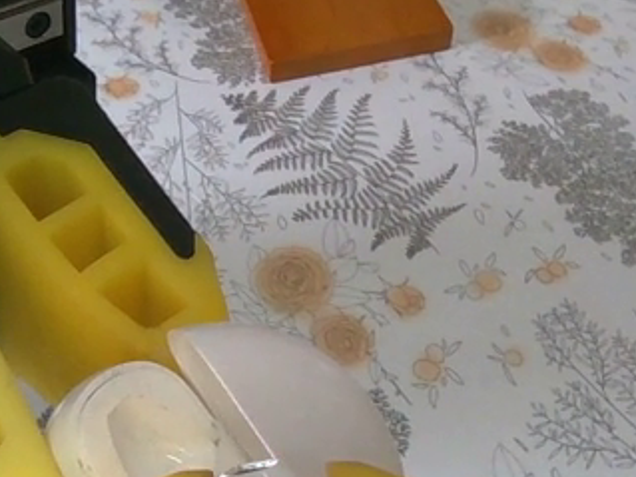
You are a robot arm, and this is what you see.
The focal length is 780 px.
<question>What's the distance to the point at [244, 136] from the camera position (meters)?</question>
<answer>About 0.456 m.</answer>
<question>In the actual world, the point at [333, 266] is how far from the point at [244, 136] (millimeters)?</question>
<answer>About 103 mm.</answer>
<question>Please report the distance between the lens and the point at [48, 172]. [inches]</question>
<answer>About 4.9 in.</answer>
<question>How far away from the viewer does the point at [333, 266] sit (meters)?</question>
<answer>About 0.407 m.</answer>
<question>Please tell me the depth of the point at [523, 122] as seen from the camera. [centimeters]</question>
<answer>About 47.1 cm.</answer>
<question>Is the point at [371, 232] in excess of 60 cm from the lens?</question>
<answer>No.</answer>
